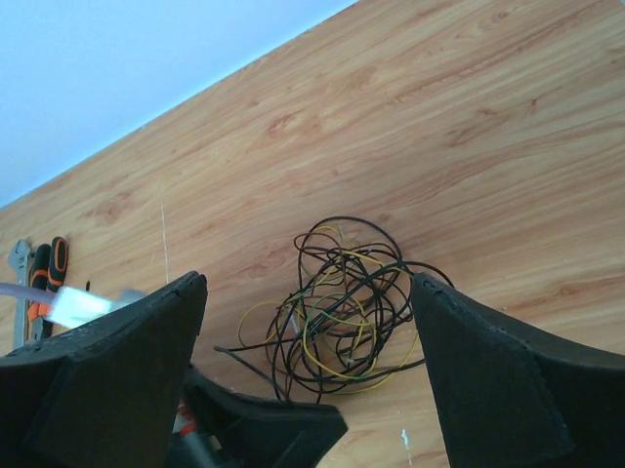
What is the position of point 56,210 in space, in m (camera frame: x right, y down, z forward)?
(-0.465, -0.039, 0.689)

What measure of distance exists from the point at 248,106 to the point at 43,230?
45.4 cm

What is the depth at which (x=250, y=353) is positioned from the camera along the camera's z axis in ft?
1.26

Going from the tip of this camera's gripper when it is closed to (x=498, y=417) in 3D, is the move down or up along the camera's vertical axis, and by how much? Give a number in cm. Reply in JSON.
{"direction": "down", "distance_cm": 2.1}

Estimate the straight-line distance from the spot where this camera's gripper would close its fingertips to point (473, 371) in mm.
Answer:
74

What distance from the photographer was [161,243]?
51.4 centimetres

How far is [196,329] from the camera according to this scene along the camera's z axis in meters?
0.14

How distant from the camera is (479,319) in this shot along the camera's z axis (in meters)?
0.10

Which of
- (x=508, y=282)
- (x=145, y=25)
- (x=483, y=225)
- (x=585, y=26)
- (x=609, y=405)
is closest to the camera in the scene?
(x=609, y=405)

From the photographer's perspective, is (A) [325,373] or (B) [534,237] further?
(A) [325,373]

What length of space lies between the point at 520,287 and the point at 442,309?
8.56 inches

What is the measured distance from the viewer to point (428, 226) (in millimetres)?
348

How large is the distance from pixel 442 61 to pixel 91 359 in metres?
0.44

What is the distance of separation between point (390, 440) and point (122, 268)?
419 mm

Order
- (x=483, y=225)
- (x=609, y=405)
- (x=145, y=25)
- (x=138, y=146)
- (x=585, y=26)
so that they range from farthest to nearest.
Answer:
(x=138, y=146)
(x=145, y=25)
(x=585, y=26)
(x=483, y=225)
(x=609, y=405)

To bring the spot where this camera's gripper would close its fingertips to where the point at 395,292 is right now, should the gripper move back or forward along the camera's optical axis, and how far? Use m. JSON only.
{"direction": "forward", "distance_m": 0.190}

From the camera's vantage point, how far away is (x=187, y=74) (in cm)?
60.5

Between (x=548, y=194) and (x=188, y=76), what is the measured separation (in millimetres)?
539

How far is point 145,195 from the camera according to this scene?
22.58 inches

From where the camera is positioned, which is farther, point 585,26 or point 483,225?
point 585,26

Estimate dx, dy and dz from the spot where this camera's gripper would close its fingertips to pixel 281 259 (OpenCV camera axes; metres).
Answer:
(-0.024, 0.011, 0.262)

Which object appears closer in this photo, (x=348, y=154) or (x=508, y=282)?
(x=508, y=282)

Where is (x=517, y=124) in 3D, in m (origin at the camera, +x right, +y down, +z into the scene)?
(0.191, -0.099, 0.347)

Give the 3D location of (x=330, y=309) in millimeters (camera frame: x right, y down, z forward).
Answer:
(20, 74, 359)

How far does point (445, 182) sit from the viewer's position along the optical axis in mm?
357

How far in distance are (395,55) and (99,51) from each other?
0.43 metres

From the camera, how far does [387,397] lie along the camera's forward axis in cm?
30.8
